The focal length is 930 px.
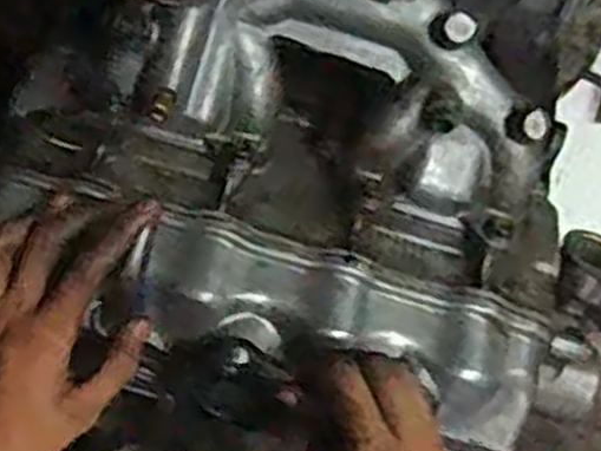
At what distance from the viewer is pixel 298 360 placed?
49.3 centimetres

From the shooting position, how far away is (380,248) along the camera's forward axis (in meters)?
0.508

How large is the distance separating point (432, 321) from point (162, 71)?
0.627 feet

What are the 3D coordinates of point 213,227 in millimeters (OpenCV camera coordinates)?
(-46, 1, 493)

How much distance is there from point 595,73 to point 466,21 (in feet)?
1.434

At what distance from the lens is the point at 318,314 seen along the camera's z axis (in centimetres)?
49.3

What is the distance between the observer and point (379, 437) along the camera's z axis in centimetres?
39.7

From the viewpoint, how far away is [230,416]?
49.7 centimetres

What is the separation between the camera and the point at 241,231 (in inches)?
19.52

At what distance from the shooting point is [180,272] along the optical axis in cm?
49.2

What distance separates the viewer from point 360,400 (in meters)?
0.406

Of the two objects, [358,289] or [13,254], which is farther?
[358,289]

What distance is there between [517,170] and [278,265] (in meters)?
0.134

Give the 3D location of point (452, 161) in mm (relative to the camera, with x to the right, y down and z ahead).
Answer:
(77, -32, 516)

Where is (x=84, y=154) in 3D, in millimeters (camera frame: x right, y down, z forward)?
(-114, -38, 485)

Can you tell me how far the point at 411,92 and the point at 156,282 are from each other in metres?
0.165

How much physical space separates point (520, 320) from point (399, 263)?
7.0cm

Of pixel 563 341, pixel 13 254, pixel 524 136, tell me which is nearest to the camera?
pixel 13 254

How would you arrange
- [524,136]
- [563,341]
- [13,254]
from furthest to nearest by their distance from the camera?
[563,341], [524,136], [13,254]

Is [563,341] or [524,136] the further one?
[563,341]

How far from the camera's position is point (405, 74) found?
0.508m

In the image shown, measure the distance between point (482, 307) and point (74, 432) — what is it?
0.224 m

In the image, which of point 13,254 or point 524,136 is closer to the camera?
point 13,254
